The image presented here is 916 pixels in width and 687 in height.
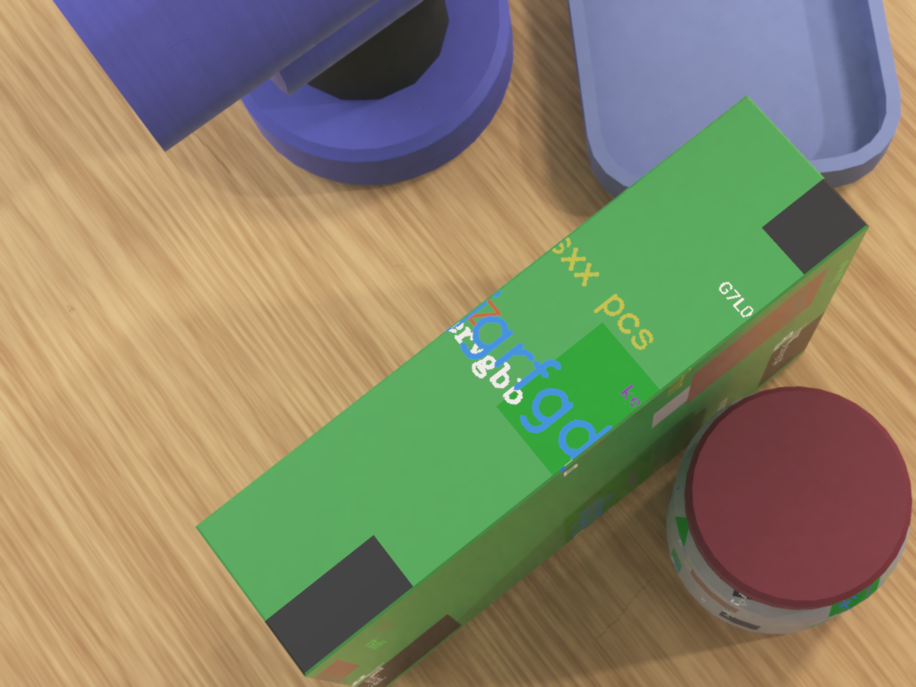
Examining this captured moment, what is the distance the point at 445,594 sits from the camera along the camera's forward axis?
0.501 m

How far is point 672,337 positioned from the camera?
0.462 metres

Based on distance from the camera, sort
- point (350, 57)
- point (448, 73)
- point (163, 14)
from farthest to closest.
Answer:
point (448, 73)
point (350, 57)
point (163, 14)

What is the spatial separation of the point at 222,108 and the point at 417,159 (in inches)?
5.96

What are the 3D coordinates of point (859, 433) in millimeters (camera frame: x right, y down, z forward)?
(134, 30, 517)

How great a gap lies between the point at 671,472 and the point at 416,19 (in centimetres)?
20.3

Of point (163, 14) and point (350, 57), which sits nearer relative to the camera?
point (163, 14)

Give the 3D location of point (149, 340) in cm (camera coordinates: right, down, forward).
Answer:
(-12.9, -0.1, 64.8)

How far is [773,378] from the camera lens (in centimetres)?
62.0

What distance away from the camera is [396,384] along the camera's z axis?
0.466 metres

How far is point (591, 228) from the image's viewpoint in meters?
0.472

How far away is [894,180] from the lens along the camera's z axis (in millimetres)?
635

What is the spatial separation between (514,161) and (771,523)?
0.694 ft

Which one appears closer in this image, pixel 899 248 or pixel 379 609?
pixel 379 609

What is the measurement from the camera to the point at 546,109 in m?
0.657

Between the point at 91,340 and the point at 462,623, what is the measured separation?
19.8 centimetres

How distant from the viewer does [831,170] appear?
2.024 feet
